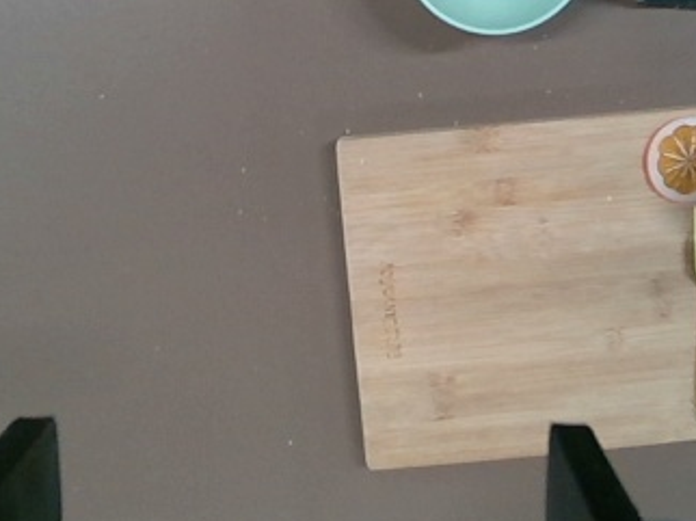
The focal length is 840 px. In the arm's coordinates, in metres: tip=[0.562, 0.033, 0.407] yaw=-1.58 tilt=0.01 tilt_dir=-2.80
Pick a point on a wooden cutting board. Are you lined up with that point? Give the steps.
Wooden cutting board: at (522, 282)
Spot straight below the gripper: (342, 157)
Gap right in the image ≈ 0.121 m
Gap up in the image ≈ -0.088 m
Image right, in the arm's axes = (cos(yaw), sin(yaw)) = (cos(-1.58), sin(-1.58)) = (-0.009, -1.000)
Image up, in the arm's axes = (-sin(yaw), cos(yaw)) = (1.000, -0.009)
Move = gap right · image right + gap up · image up = 0.121 · (-0.009, -1.000) + (-0.088) · (1.000, -0.009) = (-0.089, -0.120) m
New position = tip + move = (0.562, 0.033) + (-0.089, -0.120) = (0.473, -0.087) m
Distance to move = √((-0.089)² + (-0.120)²) = 0.149 m
Lined up (within 0.02 m)? 0.149 ≥ 0.02, so no
